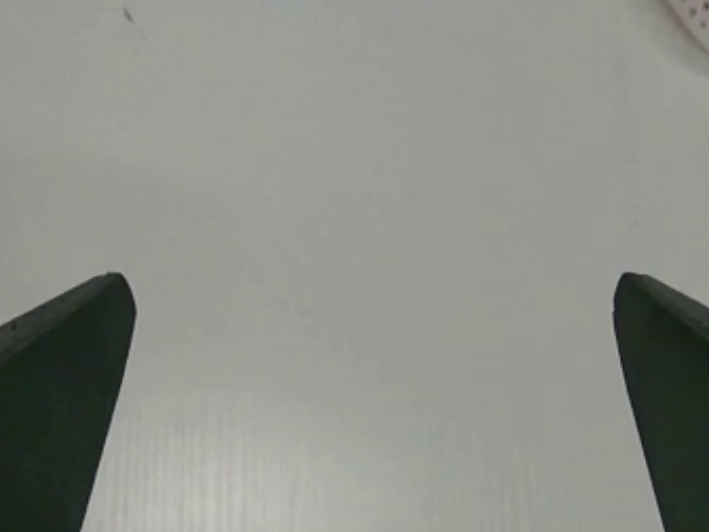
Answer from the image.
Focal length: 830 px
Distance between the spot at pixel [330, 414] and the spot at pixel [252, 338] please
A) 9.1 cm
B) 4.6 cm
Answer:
B
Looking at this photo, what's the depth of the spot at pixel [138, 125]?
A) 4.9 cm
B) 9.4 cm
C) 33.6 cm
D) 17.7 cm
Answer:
C
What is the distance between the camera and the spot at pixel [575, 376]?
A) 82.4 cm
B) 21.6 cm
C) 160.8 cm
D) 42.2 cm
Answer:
D
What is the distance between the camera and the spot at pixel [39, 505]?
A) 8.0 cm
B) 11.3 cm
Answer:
B
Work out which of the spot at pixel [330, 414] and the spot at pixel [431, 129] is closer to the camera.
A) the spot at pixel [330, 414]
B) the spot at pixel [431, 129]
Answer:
A
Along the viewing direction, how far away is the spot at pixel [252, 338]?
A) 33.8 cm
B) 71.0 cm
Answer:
A
